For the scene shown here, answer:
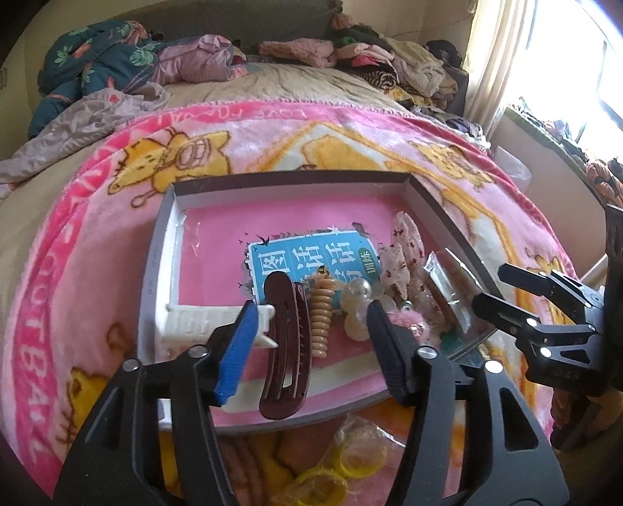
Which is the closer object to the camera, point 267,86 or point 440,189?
point 440,189

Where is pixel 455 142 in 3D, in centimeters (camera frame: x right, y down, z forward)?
(40.9, -29.8, 53.9)

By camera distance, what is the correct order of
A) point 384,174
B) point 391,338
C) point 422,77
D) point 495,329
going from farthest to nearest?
point 422,77 → point 384,174 → point 495,329 → point 391,338

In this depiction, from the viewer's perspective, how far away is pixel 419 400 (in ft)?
0.185

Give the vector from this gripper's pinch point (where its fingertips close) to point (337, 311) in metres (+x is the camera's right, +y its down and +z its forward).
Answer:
(0.022, 0.017, 0.061)

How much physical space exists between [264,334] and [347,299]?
6.8cm

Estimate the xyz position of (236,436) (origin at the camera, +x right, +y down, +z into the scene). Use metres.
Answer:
(-0.050, 0.128, 0.120)

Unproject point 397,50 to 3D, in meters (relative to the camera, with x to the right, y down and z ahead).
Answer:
(0.626, -1.424, 1.196)

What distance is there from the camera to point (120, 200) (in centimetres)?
23.8

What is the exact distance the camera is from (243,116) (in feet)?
1.443

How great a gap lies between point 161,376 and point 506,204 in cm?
58.5

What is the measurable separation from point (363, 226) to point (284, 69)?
4.031 feet

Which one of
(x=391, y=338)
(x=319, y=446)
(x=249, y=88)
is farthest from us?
(x=249, y=88)

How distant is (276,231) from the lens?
0.240 meters

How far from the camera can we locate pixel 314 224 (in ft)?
0.832

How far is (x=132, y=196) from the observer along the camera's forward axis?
244 millimetres

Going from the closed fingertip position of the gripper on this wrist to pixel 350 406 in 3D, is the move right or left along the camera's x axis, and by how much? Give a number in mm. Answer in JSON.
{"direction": "right", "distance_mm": 23}

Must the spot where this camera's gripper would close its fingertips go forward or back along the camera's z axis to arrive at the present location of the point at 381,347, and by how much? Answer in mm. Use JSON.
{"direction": "back", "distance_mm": 44}

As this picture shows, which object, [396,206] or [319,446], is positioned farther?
[396,206]

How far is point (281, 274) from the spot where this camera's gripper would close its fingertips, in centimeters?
5.2

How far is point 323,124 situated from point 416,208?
288mm

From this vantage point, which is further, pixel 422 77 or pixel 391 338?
pixel 422 77

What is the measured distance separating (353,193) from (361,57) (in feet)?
4.657

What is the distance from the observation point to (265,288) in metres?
0.176

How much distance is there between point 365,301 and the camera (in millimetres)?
165

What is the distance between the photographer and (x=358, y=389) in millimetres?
151

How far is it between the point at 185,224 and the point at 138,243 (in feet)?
0.188
